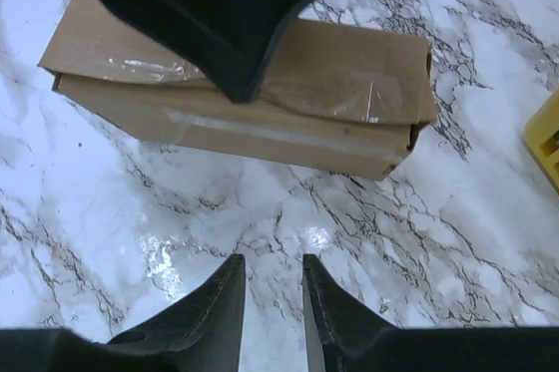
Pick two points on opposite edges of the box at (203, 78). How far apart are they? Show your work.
Actual span ≈ 18.1 cm
Edge pixels: (44, 54), (435, 113)
Span in the image = √((435 - 44)² + (113 - 54)²) = 395 px
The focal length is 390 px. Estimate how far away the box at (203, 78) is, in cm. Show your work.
Distance from the camera = focal length × actual span / span in the image = 390 × 18.1 / 395 = 17.9 cm
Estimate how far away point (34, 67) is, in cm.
30.7
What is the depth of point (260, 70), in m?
0.152
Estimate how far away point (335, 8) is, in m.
0.300
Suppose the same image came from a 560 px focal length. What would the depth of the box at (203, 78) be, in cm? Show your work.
Distance from the camera = focal length × actual span / span in the image = 560 × 18.1 / 395 = 25.7 cm
